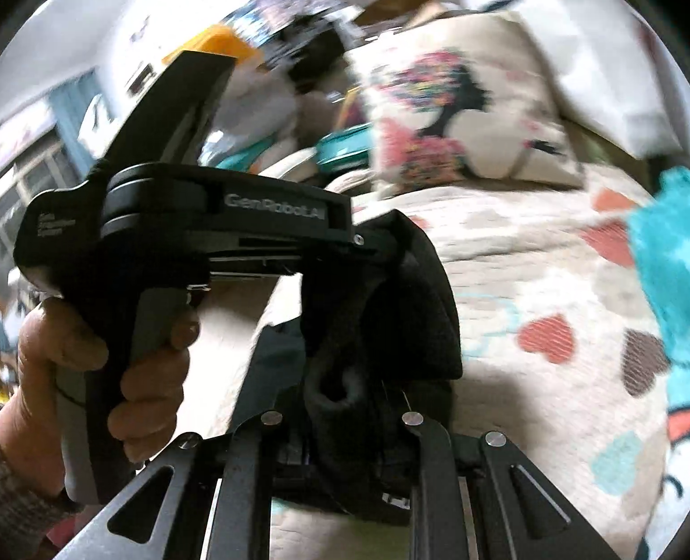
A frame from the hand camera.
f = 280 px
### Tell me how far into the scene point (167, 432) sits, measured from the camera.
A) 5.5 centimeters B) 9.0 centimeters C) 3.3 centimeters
B

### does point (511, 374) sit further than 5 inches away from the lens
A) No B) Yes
B

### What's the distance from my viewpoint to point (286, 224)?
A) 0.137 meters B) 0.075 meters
B

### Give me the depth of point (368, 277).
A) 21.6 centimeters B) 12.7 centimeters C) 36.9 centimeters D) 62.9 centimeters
B

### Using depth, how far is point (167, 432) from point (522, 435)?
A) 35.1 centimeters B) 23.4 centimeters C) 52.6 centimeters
B

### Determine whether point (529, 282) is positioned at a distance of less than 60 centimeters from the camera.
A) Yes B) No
A

